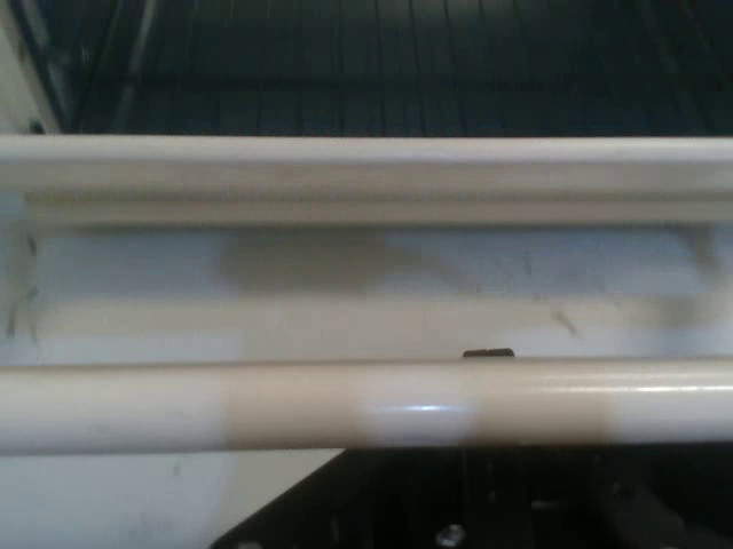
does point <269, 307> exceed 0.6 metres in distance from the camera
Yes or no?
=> No
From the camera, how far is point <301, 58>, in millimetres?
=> 479
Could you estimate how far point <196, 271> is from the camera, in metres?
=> 0.381
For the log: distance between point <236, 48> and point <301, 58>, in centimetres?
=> 4.6
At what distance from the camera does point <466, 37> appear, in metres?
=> 0.499
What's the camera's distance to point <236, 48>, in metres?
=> 0.481
